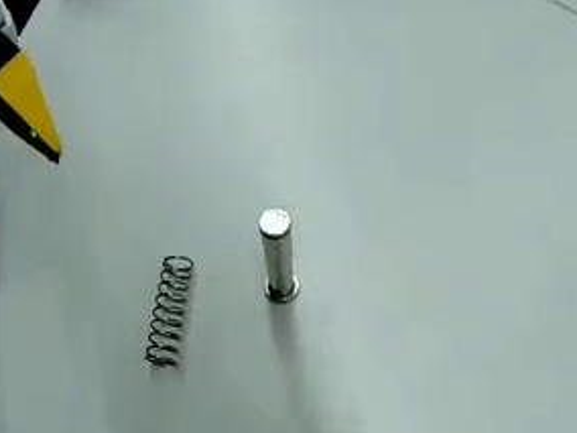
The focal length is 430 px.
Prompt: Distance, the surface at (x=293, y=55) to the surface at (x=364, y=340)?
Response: The distance is about 21 centimetres.

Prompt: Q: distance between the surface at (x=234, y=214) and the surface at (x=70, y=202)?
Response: About 11 centimetres apart.

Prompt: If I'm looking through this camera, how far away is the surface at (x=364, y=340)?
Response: It's about 19 centimetres away.

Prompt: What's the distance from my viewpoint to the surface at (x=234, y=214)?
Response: The depth is 23 centimetres.

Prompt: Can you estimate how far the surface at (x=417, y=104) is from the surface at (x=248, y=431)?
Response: I'd say 22 centimetres.

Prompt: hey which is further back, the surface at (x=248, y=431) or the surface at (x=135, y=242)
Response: My answer is the surface at (x=135, y=242).

